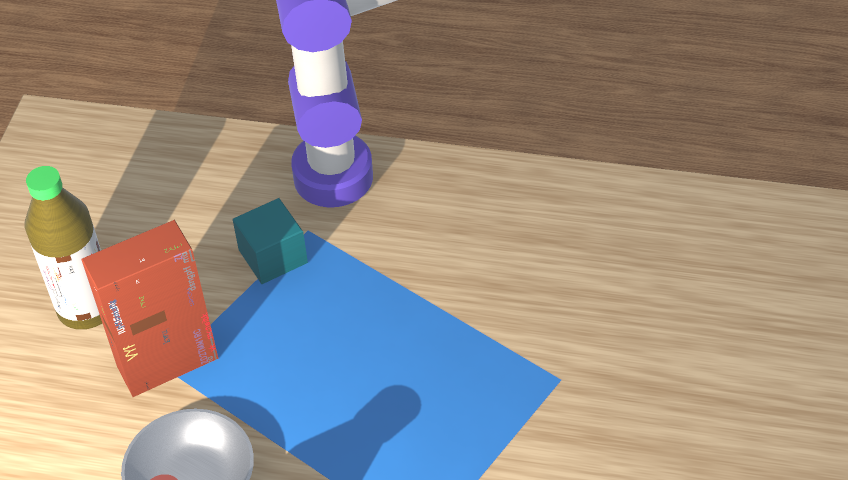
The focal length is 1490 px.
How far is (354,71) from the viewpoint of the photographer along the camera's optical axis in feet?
8.83

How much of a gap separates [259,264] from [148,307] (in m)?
0.16

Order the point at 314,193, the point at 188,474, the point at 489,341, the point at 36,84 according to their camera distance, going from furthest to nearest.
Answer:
the point at 36,84
the point at 314,193
the point at 489,341
the point at 188,474

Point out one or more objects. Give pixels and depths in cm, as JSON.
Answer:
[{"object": "cube", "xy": [270, 240], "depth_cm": 146.0}, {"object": "bottle", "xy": [62, 247], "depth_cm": 136.6}]

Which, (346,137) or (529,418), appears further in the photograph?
(346,137)

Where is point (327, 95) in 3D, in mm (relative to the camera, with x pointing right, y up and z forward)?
(-94, 140, 1447)

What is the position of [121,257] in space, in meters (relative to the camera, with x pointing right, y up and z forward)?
(-0.265, -0.015, 1.302)

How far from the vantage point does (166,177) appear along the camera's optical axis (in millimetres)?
1588

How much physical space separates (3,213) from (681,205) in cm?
70.9

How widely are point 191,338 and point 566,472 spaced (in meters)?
0.37

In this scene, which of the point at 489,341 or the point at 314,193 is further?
the point at 314,193

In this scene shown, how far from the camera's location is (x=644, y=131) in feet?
8.46

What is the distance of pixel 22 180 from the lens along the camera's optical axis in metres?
1.59

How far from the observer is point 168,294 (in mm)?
1332

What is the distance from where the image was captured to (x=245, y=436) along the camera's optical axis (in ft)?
4.42

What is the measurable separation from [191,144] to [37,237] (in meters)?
0.29

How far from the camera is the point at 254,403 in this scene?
1.40 metres

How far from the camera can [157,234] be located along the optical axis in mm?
1317
